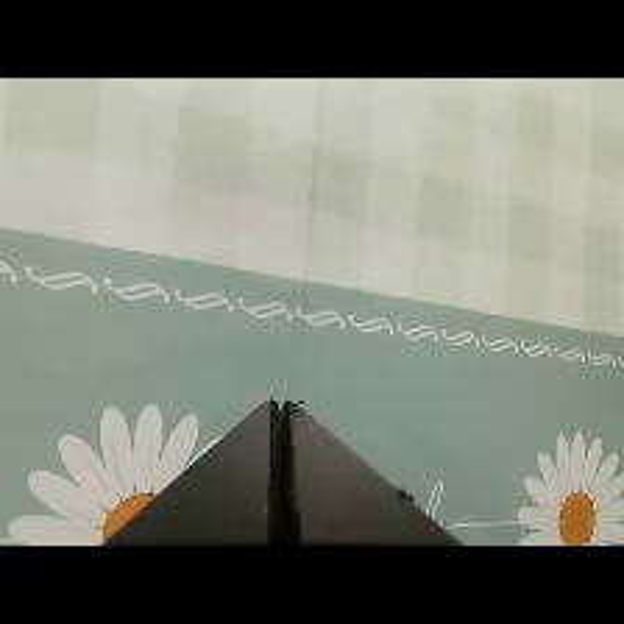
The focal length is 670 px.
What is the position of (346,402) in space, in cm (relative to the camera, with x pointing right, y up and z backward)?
(3.1, -4.5, -37.3)

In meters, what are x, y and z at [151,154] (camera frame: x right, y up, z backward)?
(-0.067, 0.081, -0.323)

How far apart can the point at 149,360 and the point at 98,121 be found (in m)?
0.114

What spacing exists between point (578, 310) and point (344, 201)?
0.208m

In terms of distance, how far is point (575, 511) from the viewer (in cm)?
46.5

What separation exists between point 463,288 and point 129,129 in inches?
8.80

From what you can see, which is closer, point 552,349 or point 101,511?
point 101,511

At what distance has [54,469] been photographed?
295 millimetres

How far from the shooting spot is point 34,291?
294 millimetres

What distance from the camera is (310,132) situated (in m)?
0.368

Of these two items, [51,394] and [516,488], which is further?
[516,488]

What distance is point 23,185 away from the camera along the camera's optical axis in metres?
0.293

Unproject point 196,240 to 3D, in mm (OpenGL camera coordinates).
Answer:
(-47, 41, -333)

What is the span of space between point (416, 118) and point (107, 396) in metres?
0.246

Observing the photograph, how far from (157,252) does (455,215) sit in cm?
19.6

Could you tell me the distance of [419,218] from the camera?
40.5 centimetres

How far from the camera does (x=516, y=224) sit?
446 mm

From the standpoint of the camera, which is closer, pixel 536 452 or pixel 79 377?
pixel 79 377

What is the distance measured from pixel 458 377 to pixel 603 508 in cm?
16.9

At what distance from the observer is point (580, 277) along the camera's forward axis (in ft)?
1.566

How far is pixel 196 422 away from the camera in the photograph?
12.93 inches
